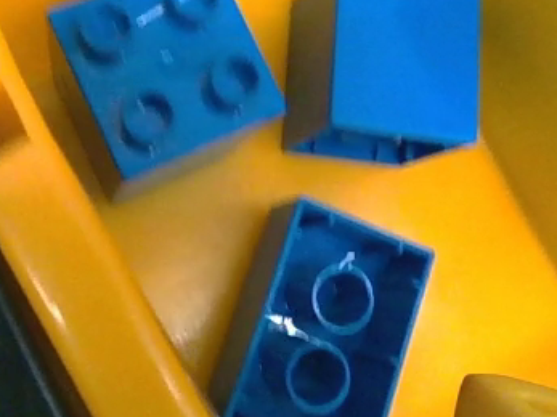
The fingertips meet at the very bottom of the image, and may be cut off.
Q1. Hey, is the orange-yellow bin at column 554, row 24 within 5.9 centimetres of your fingertips right now?
A1. no

